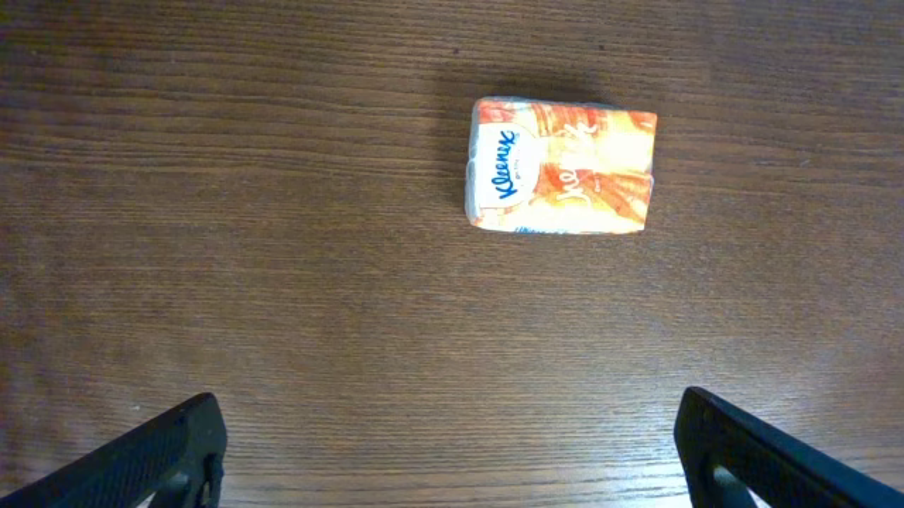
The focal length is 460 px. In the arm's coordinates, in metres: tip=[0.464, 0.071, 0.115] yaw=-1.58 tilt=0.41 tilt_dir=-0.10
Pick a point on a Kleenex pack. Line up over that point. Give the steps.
Kleenex pack: at (564, 168)
Where the gripper would land: (440, 313)
Error right in the image ≈ 0.049 m
Error up in the image ≈ 0.064 m
Image right, in the arm's axes = (cos(yaw), sin(yaw)) = (cos(-1.58), sin(-1.58)) = (-0.009, -1.000)
Image up, in the arm's axes = (-sin(yaw), cos(yaw)) = (1.000, -0.009)
Move = error right × image right + error up × image up = 0.049 × (-0.009, -1.000) + 0.064 × (1.000, -0.009) = (0.064, -0.050) m
New position = tip + move = (0.464, 0.071) + (0.064, -0.050) = (0.528, 0.021) m
Distance to move = √(0.064² + (-0.050)²) = 0.081 m
Lined up already (within 0.02 m)? 0.081 ≥ 0.02, so no
